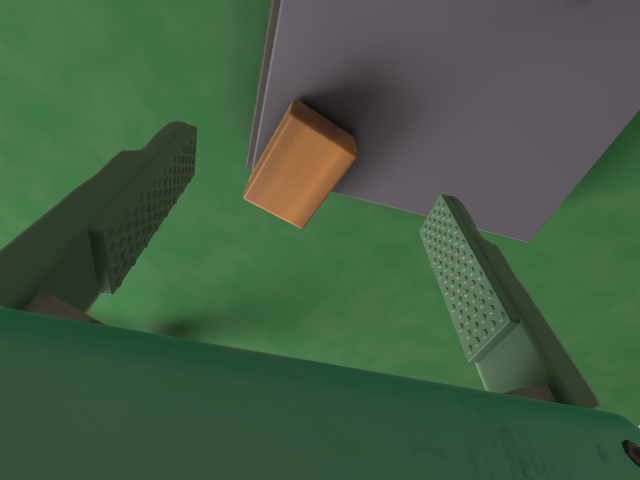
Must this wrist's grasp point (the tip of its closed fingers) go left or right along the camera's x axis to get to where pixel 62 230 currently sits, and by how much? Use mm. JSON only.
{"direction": "left", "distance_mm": 54}

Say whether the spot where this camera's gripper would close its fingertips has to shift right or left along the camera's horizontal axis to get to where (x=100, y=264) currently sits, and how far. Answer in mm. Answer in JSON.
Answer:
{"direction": "left", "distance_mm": 53}

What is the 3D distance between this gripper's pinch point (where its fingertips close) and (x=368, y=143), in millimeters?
111

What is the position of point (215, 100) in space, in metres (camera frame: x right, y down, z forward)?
(-0.088, -0.117, 0.278)

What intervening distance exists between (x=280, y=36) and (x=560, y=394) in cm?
21.6

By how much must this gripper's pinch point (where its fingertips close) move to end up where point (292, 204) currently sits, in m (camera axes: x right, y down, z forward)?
(-0.019, -0.001, 0.087)

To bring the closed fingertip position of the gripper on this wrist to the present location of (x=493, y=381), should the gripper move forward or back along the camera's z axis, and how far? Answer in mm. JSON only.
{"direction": "back", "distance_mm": 48}

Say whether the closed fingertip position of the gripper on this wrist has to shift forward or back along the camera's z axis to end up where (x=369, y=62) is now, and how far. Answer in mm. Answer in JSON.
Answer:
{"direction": "forward", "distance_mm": 64}

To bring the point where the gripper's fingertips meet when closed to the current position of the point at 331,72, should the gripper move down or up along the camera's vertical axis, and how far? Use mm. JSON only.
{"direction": "up", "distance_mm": 83}

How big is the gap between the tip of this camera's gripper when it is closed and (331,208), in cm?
19.9

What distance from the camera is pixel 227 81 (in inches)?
10.56

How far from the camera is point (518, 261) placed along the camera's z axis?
1.262ft

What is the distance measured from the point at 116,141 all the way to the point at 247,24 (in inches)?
6.26

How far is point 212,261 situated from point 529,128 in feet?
1.091

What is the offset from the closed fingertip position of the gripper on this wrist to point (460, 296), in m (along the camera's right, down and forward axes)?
(0.049, 0.044, -0.029)

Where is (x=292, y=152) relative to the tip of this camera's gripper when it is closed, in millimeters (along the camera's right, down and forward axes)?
(-17, -31, 64)

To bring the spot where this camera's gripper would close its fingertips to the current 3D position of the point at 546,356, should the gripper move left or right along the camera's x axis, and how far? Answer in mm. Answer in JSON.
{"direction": "right", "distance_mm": 57}

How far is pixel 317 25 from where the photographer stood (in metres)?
0.197

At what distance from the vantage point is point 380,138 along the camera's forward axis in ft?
0.778

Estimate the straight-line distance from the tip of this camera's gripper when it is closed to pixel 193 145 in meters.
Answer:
0.053
